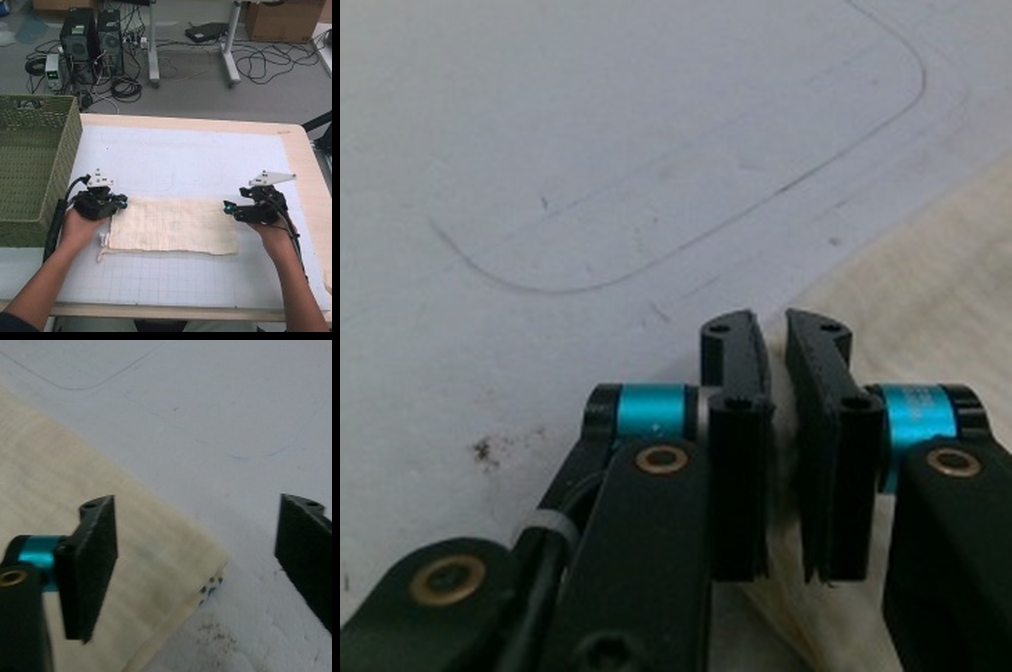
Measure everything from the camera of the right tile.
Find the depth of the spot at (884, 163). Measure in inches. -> About 6 inches.
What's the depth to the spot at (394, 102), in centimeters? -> It's about 16 centimeters away.
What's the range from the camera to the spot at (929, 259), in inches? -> The depth is 5 inches.
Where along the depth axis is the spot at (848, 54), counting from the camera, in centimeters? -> Maybe 18 centimeters.
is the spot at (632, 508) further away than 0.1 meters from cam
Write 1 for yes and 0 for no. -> 0
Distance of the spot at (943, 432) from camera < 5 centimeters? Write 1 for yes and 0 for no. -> 0
